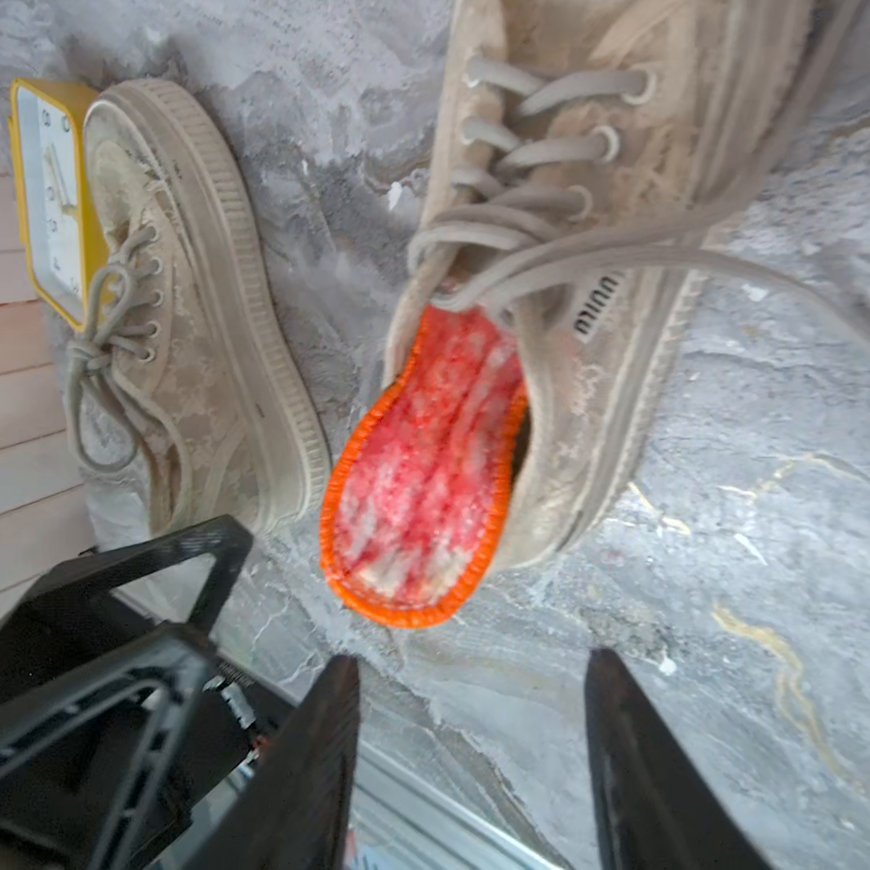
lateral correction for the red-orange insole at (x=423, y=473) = left
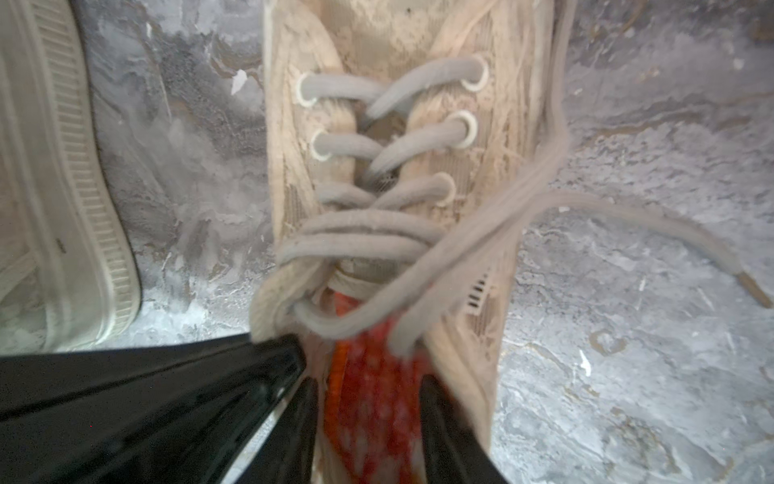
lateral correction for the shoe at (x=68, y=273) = left
